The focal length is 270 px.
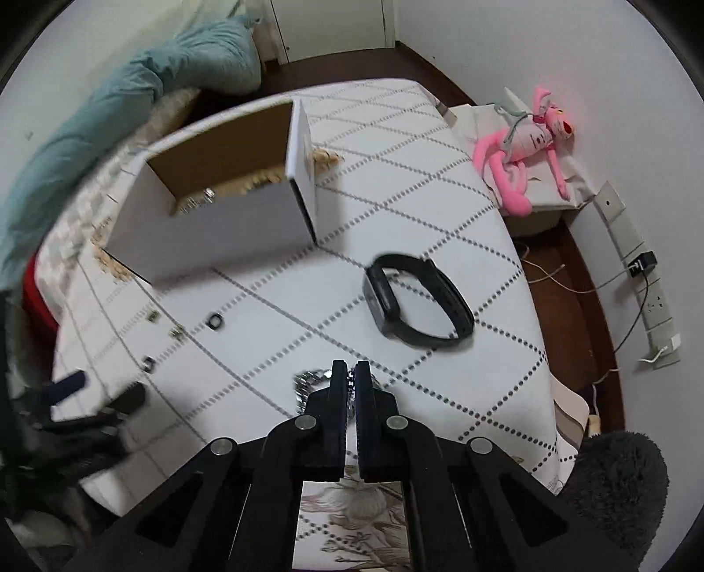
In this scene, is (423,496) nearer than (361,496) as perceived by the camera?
Yes

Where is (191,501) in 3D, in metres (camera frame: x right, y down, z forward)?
(-0.039, 0.050, 0.044)

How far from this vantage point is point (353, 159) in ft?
0.79

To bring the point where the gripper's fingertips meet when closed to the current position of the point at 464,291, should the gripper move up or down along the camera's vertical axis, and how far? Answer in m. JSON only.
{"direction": "up", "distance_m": 0.041}

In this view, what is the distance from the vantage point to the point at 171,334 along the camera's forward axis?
0.623 ft

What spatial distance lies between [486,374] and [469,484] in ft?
0.38

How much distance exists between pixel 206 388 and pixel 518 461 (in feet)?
0.72

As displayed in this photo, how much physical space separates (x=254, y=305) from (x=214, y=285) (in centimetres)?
4.5

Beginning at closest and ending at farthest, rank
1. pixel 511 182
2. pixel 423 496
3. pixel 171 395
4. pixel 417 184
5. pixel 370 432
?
pixel 423 496, pixel 370 432, pixel 171 395, pixel 417 184, pixel 511 182

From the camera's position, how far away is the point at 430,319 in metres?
0.17

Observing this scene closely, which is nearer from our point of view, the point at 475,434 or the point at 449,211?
the point at 475,434

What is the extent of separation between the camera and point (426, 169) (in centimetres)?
22.5

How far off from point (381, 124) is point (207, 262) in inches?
9.29

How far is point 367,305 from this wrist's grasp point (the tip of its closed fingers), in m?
0.06

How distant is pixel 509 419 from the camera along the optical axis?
0.14 metres

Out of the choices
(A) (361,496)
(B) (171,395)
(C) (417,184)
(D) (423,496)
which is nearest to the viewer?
(D) (423,496)

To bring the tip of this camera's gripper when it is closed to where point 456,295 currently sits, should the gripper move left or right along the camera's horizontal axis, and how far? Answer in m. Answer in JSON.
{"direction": "right", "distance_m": 0.064}

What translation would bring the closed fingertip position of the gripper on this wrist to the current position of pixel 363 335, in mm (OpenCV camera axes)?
(8, -13, 44)

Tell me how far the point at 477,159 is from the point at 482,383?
22.68 inches

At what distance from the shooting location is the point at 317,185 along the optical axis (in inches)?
9.11

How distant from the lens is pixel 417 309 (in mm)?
176

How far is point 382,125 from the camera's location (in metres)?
0.26

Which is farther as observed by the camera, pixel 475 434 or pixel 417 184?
pixel 417 184

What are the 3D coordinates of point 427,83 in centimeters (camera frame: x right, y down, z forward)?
(42.7, -118.9, 110.1)

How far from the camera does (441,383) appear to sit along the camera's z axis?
6.11 inches

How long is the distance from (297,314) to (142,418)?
0.554ft

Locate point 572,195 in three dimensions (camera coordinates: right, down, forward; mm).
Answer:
(567, -265, 480)
